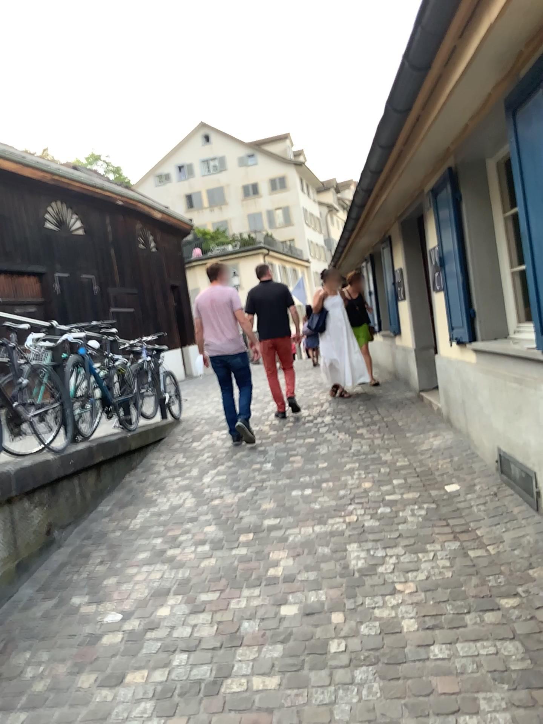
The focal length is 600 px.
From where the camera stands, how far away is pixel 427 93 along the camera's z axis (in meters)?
3.25

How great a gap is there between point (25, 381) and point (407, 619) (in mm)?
2732

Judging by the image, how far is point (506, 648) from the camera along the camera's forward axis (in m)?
2.34

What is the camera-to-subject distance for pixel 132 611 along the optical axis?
3029 millimetres

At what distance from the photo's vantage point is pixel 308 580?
122 inches

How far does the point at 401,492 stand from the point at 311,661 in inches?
73.5

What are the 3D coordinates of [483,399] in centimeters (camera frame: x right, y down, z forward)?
(141, 26, 403)

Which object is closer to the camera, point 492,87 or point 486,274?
point 492,87

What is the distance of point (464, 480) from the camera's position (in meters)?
4.11

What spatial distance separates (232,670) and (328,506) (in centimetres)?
172

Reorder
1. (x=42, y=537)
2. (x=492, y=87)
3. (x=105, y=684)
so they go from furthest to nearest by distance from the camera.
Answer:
(x=42, y=537) → (x=492, y=87) → (x=105, y=684)

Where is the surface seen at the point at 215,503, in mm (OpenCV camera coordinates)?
(-424, 1057, 4449)

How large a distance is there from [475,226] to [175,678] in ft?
11.1

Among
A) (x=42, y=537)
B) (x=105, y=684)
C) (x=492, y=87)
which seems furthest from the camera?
(x=42, y=537)

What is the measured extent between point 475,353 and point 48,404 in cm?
300

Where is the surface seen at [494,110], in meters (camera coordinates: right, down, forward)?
(1.26, -1.41, 3.41)

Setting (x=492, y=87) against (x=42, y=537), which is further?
(x=42, y=537)

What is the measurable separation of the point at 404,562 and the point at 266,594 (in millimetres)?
735

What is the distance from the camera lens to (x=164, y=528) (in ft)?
13.5

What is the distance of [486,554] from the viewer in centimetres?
308

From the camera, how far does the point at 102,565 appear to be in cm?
365

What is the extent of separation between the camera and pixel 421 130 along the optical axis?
12.6 ft
